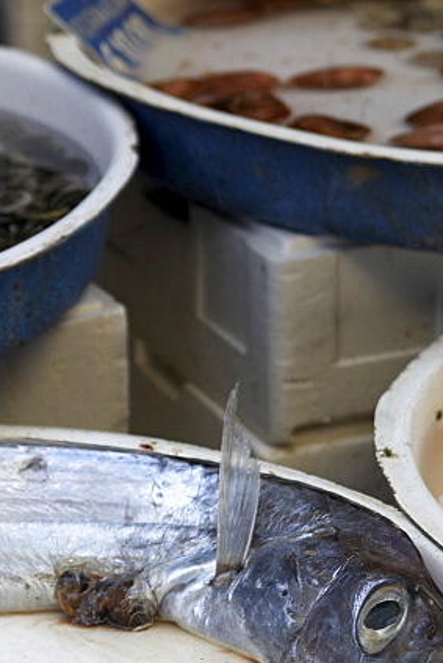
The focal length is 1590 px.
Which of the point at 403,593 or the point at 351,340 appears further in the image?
the point at 351,340

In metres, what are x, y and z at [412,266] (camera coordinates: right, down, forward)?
(0.29, -0.10, 2.48)

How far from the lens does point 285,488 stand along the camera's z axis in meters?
1.82

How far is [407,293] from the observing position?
8.17ft

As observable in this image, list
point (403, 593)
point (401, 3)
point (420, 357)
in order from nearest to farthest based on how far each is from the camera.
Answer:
point (403, 593) → point (420, 357) → point (401, 3)

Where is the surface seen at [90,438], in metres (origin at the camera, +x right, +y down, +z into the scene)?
(-0.16, 0.13, 1.95)

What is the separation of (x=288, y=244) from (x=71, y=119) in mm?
439

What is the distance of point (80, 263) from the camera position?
6.94ft

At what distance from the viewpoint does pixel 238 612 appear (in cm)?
175

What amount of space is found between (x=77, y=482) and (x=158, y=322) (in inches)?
38.2

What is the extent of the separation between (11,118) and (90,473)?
99 cm

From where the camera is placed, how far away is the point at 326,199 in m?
2.32

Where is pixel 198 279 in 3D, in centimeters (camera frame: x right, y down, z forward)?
(-4, -9, 267)

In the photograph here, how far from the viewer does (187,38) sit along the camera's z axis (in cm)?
315

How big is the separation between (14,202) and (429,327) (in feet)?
2.24

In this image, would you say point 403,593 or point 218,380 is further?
point 218,380

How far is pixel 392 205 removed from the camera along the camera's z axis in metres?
2.26

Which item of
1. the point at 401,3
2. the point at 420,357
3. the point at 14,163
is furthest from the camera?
the point at 401,3

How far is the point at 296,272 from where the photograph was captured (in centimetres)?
239

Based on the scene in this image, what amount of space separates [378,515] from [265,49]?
150cm

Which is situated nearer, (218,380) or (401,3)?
(218,380)

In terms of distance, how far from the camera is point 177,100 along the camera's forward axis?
2.44m

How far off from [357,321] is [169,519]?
72 cm
